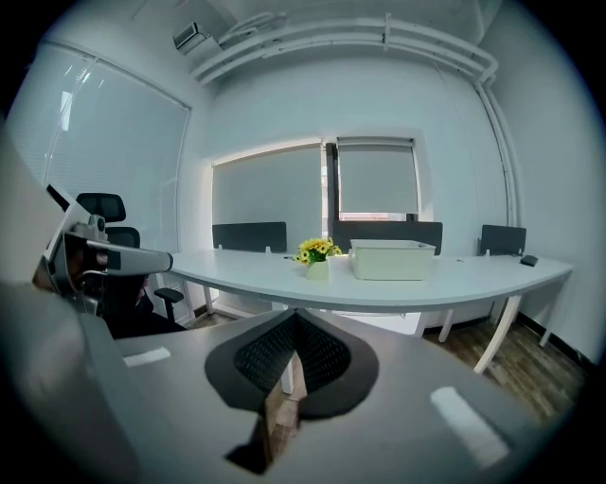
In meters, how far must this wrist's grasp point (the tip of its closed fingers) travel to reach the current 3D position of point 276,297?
0.439

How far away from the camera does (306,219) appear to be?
121.1 centimetres

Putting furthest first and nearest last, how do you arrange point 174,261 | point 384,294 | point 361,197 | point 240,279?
point 361,197 → point 174,261 → point 240,279 → point 384,294

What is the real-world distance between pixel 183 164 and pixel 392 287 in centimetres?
191.3

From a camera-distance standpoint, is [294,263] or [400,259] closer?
[400,259]

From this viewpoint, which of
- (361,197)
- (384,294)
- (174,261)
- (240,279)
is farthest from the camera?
(361,197)

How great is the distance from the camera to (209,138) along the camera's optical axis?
1272 millimetres

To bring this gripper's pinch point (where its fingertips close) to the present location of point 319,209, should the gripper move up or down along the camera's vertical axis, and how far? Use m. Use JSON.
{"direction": "up", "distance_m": 0.298}

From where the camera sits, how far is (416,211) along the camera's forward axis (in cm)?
102.9

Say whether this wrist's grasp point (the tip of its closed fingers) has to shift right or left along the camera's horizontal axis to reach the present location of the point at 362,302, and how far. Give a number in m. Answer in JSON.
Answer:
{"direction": "right", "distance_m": 0.197}

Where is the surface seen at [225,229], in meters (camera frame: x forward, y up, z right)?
(1.225, 0.087, -0.695)

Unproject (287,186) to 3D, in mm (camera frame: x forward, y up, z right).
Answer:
(1225, 462, -126)

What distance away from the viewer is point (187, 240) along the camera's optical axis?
1.224m

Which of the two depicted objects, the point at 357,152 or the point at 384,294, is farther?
the point at 357,152

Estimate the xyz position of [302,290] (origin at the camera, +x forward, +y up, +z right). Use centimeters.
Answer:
(48.8, -18.4, 0.3)

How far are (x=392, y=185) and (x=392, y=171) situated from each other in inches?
5.03

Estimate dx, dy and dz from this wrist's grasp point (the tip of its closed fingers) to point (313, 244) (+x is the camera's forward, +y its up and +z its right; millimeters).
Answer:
(478, 30, 57)

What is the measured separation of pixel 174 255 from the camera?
1.003 meters

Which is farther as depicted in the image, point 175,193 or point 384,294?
point 175,193

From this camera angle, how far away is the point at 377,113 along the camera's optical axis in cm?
86.3

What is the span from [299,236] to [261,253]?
1.160 feet

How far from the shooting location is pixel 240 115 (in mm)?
1156

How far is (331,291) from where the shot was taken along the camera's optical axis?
1.553ft

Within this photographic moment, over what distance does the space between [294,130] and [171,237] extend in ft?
4.869

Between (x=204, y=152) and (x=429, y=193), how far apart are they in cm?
221.2

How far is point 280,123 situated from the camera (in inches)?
42.05

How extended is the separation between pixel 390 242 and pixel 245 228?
1070mm
